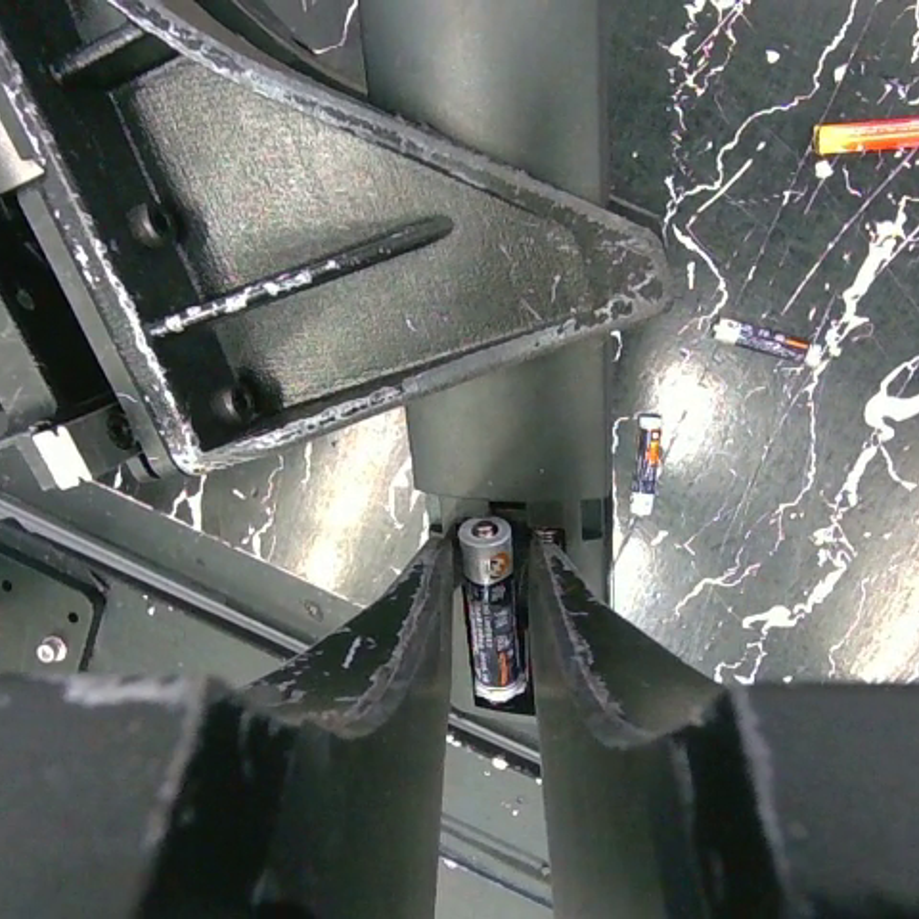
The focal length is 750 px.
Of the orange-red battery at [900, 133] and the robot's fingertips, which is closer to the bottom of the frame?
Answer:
The robot's fingertips.
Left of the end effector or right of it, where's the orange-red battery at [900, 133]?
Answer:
Right!
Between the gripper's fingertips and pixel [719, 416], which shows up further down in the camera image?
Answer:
The gripper's fingertips.
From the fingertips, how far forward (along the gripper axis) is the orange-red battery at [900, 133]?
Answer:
Approx. 0.200 m.
